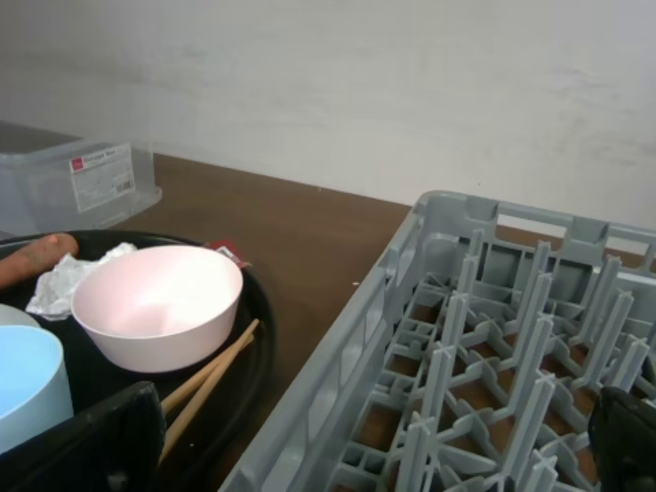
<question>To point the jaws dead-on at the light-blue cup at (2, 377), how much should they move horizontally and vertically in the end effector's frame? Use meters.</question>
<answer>left by 0.202 and down by 0.095</answer>
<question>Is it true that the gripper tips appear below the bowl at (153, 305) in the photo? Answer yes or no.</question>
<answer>Yes</answer>
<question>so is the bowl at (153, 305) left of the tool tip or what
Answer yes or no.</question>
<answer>Yes</answer>
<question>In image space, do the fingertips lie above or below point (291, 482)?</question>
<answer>Above</answer>
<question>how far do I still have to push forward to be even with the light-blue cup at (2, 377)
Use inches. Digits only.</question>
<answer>4.5</answer>
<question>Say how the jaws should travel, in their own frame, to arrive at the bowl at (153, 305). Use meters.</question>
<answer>left by 0.187, down by 0.133 and forward by 0.249</answer>
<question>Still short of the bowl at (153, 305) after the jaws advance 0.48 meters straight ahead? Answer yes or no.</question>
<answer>No</answer>
